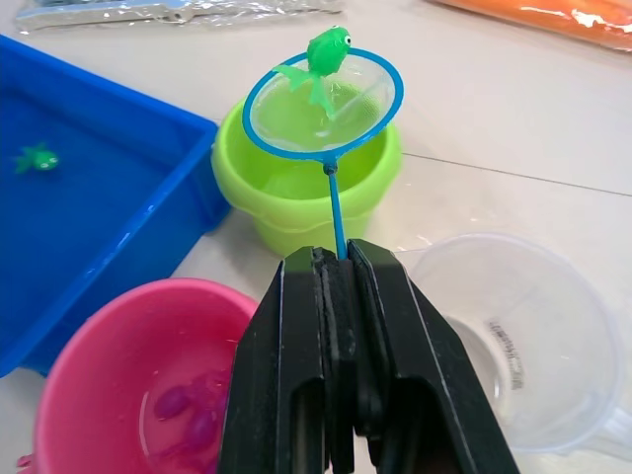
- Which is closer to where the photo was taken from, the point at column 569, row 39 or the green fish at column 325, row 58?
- the green fish at column 325, row 58
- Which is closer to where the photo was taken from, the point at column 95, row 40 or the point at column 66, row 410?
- the point at column 66, row 410
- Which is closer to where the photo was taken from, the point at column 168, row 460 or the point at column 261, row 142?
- the point at column 261, row 142
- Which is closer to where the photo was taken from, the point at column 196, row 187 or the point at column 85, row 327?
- the point at column 85, row 327
